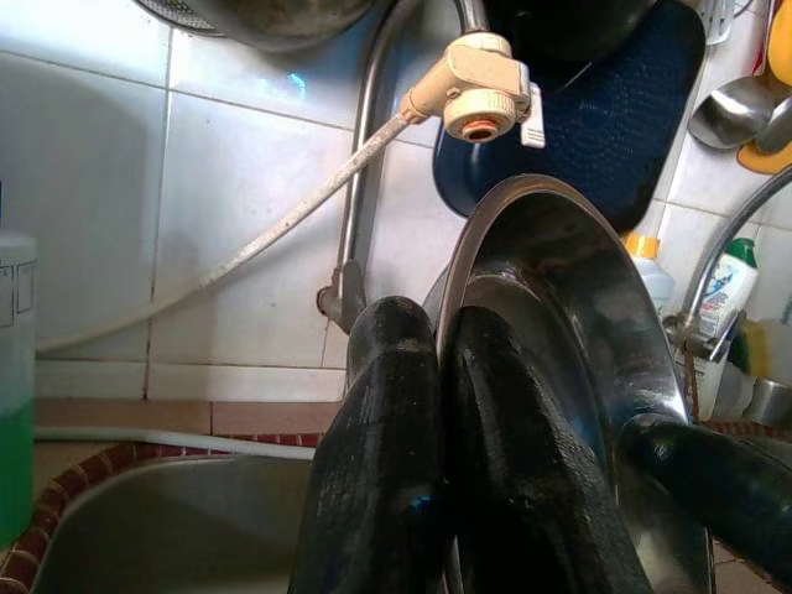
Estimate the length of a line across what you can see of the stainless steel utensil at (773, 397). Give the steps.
True size ≈ 5.9 cm
Opposite edges: (765, 425), (778, 382)
Apparent size = √((778 − 765)² + (425 − 382)²) = 45 px
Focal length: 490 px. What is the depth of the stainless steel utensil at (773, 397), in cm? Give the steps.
Depth = focal length × true size ÷ apparent size = 490 × 5.9 ÷ 45 = 64.2 cm
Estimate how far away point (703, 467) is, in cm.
18.1
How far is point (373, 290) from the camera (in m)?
0.504
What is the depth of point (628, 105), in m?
0.497
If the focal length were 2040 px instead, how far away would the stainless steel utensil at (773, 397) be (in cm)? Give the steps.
Depth = focal length × true size ÷ apparent size = 2040 × 5.9 ÷ 45 = 267.5 cm
